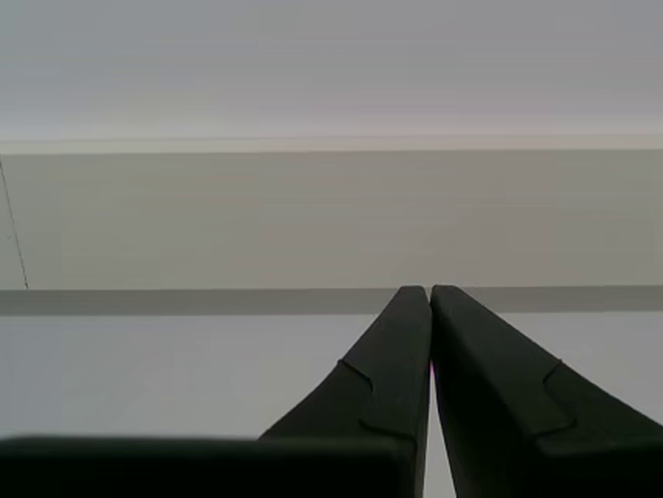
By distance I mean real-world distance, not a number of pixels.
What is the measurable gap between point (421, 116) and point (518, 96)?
0.072 metres

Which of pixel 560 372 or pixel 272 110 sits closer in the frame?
pixel 560 372

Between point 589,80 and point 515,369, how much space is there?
0.408 meters

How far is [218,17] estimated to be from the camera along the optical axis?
1.363ft

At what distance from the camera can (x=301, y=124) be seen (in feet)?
1.457

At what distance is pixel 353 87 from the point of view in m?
0.430

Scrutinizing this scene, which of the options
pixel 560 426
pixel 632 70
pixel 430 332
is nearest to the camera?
pixel 560 426

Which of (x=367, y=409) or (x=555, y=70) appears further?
(x=555, y=70)

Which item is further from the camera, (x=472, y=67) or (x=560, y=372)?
(x=472, y=67)

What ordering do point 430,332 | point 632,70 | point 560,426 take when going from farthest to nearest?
point 632,70 → point 430,332 → point 560,426

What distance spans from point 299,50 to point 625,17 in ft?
0.752

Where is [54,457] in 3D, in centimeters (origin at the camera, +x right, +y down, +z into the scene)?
(-1.5, 1.2, 3.5)

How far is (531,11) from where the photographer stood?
1.312 ft

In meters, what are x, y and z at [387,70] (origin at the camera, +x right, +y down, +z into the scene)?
(0.041, -0.128, 0.423)

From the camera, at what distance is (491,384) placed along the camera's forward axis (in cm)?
6.8

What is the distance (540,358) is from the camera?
0.238 ft

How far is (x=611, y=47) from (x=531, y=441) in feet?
1.396

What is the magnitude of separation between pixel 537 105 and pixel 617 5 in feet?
0.280

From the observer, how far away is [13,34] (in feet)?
1.401

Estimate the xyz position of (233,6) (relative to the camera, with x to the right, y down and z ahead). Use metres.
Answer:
(-0.068, -0.169, 0.411)

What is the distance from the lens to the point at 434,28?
409 millimetres

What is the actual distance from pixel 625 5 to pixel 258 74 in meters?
0.262

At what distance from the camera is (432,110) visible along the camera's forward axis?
1.422 feet
